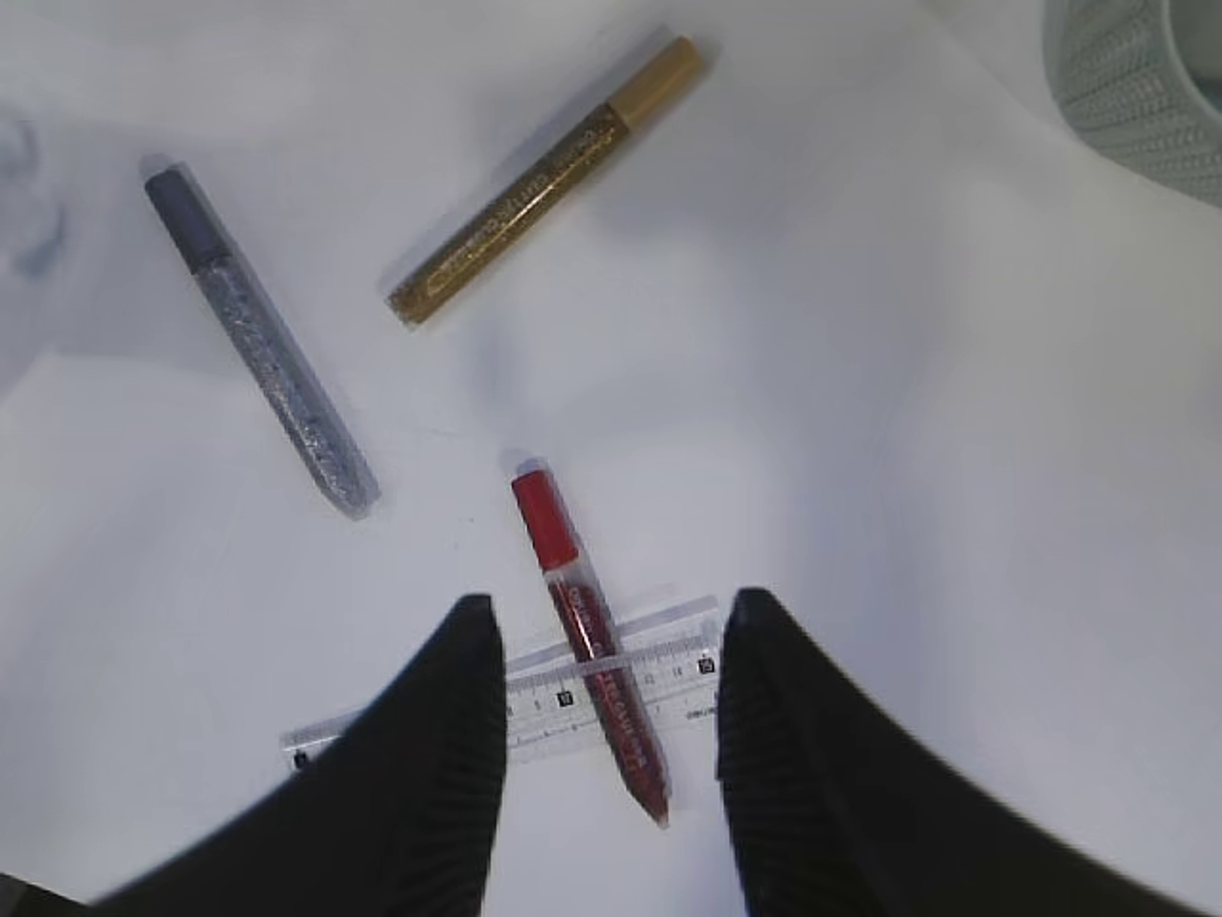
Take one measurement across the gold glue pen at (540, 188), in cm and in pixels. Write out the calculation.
True size ≈ 12.9 cm
Edges: (400, 314), (696, 49)
Size in pixels = √((696 − 400)² + (314 − 49)²) = 397 px
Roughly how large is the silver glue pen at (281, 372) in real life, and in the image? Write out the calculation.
True size ≈ 13.1 cm
Edges: (161, 172), (365, 512)
Size in pixels = √((365 − 161)² + (512 − 172)²) = 397 px
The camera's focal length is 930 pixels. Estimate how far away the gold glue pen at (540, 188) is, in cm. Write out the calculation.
Distance from the camera = focal length × true size / size in pixels = 930 × 12.9 / 397 = 30.2 cm
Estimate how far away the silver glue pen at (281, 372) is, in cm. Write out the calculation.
Distance from the camera = focal length × true size / size in pixels = 930 × 13.1 / 397 = 30.7 cm
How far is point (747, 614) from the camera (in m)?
0.11
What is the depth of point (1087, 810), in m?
0.33
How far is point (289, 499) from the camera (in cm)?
33.2
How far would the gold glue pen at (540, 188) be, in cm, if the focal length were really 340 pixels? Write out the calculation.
Distance from the camera = focal length × true size / size in pixels = 340 × 12.9 / 397 = 11.0 cm
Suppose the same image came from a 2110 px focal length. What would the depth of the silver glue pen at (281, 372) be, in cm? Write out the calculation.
Distance from the camera = focal length × true size / size in pixels = 2110 × 13.1 / 397 = 69.6 cm
